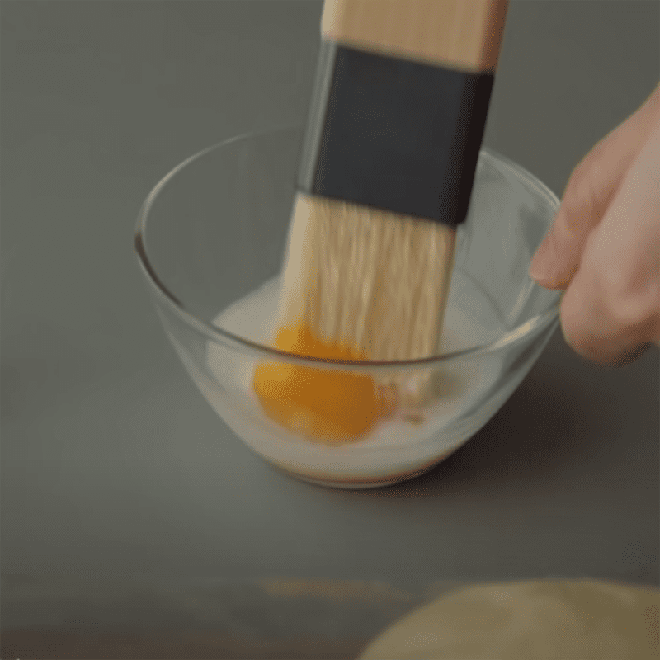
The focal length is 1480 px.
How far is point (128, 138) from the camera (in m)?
0.51
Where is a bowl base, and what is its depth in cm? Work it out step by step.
Pixel: (360, 482)
Edge pixels: (270, 464), (453, 452)
Apparent span = √((453 - 270)² + (464 - 452)²) = 183 px
Actual span ≈ 4.7 cm
Depth = focal length · actual span / apparent span = 1480 · 4.7 / 183 = 38.0 cm
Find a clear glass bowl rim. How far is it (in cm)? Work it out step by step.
Pixel: (309, 361)
Edge pixels: (138, 256), (557, 315)
Apparent span = √((557 - 138)² + (315 - 256)²) = 423 px
Actual span ≈ 9.9 cm
Depth = focal length · actual span / apparent span = 1480 · 9.9 / 423 = 34.6 cm
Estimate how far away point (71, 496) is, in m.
0.37
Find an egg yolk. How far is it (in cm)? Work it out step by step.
Pixel: (319, 391)
Edge pixels: (263, 363), (388, 416)
Apparent span = √((388 - 263)² + (416 - 363)²) = 136 px
Actual span ≈ 3.3 cm
Depth = focal length · actual span / apparent span = 1480 · 3.3 / 136 = 35.9 cm
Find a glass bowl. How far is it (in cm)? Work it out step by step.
Pixel: (241, 282)
Edge pixels: (139, 256), (538, 355)
Apparent span = √((538 - 139)² + (355 - 256)²) = 411 px
Actual span ≈ 11.3 cm
Depth = focal length · actual span / apparent span = 1480 · 11.3 / 411 = 40.7 cm
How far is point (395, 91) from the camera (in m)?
0.34
